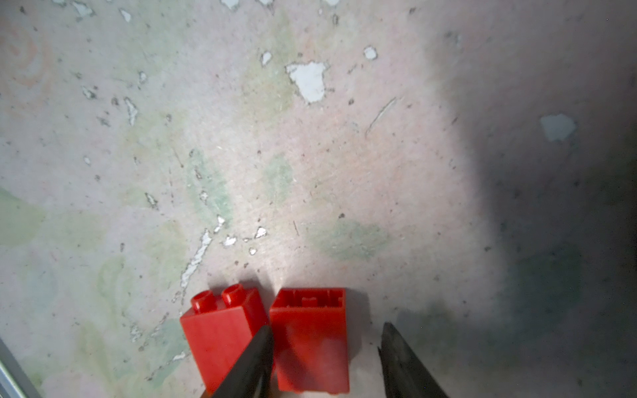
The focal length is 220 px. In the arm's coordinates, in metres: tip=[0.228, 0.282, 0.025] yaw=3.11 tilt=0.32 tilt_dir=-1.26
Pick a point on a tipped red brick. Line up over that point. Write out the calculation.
Tipped red brick: pixel (310, 340)
Going straight down, the gripper lands at: (321, 336)
Error right in the picture: about -0.004 m
Error up in the picture: about 0.000 m
Picture right, in the arm's axes = (cos(yaw), sin(yaw)) = (cos(3.11), sin(3.11)) = (-1.000, 0.032)
Picture up, in the arm's axes = (-sin(yaw), cos(yaw)) = (-0.032, -1.000)
Move = error right * picture right + error up * picture up = -0.004 * (-1.000, 0.032) + 0.000 * (-0.032, -1.000) = (0.004, 0.000) m
Goal = tip + move = (0.228, 0.282) + (0.004, 0.000) = (0.232, 0.282) m
Distance to move = sqrt(0.004^2 + 0.000^2) = 0.004 m
Lined up already (within 0.02 m)? 0.004 < 0.02, so yes
